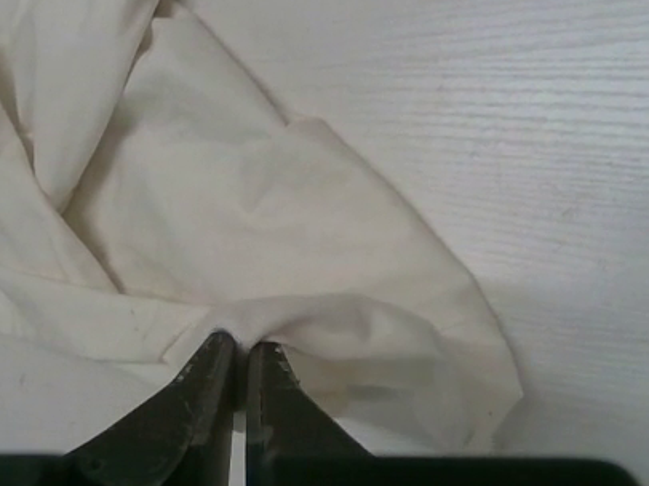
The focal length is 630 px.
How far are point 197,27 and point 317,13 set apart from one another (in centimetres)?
6.5

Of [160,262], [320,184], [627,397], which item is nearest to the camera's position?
[627,397]

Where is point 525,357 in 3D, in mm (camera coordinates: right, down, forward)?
(80, 46, 254)

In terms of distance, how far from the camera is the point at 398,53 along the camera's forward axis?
11.18 inches

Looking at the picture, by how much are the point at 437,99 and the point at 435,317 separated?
0.304 feet

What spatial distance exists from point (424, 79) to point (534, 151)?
5.7 centimetres

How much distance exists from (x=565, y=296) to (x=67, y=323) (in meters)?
0.259

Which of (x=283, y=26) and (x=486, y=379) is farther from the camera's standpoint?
(x=283, y=26)

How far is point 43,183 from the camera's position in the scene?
1.146 feet

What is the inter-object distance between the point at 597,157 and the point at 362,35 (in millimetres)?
115

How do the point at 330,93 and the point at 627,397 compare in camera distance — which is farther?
the point at 330,93

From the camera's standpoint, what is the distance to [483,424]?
249mm

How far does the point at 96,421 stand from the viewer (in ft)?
1.167

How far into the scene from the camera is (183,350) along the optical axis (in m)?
0.313

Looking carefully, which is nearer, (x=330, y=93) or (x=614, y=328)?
(x=614, y=328)

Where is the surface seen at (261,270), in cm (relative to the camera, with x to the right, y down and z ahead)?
(-3.0, 1.3, 29.7)

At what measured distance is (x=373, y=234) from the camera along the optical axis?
275mm

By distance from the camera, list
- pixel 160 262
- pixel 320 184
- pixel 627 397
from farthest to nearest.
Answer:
1. pixel 160 262
2. pixel 320 184
3. pixel 627 397

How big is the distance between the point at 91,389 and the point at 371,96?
0.758 ft

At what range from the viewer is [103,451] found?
0.077m

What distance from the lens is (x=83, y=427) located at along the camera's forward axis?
360 millimetres

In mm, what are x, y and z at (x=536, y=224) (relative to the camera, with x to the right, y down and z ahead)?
(83, -7, 255)

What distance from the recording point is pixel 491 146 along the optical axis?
0.265 metres
